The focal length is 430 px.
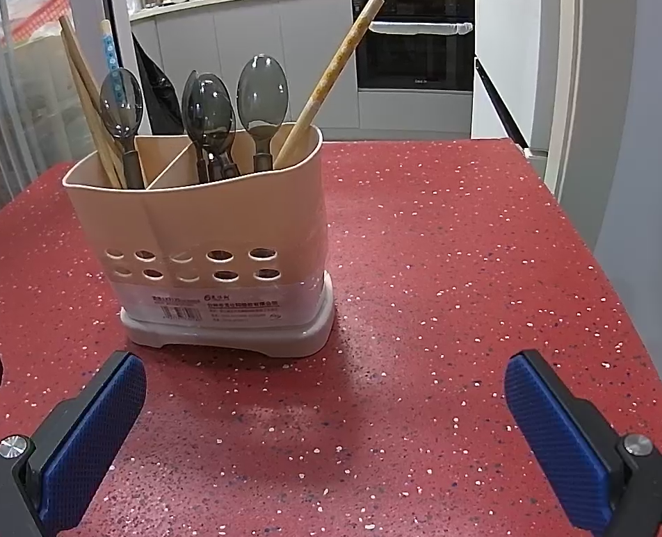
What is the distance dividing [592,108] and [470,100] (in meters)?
1.559

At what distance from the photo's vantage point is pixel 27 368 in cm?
27.0

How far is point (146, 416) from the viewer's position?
24.1 cm

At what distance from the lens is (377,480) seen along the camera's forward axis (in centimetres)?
20.4

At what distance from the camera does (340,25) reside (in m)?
1.685

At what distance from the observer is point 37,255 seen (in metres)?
0.400

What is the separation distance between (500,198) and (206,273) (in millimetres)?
318

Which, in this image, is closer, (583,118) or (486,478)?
(486,478)

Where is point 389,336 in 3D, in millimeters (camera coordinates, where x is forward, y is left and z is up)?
(286, -40, -46)

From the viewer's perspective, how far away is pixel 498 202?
417 mm

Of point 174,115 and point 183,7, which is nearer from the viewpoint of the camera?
point 174,115

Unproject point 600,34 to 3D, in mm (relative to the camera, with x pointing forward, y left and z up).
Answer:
(328, -282, 235)

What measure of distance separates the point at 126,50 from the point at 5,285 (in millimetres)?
418

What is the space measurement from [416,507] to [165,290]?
0.628ft

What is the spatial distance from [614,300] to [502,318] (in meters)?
0.099

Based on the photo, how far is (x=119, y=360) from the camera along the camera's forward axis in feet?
0.305

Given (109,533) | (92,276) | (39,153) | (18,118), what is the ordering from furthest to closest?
1. (39,153)
2. (18,118)
3. (92,276)
4. (109,533)

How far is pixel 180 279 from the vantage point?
24.6cm

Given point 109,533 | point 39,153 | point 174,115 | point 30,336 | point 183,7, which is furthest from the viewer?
point 183,7

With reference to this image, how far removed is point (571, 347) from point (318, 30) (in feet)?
6.093

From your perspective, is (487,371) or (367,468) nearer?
(367,468)

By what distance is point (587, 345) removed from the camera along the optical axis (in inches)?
10.03

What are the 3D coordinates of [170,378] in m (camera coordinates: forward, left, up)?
(0.267, 0.107, -0.075)
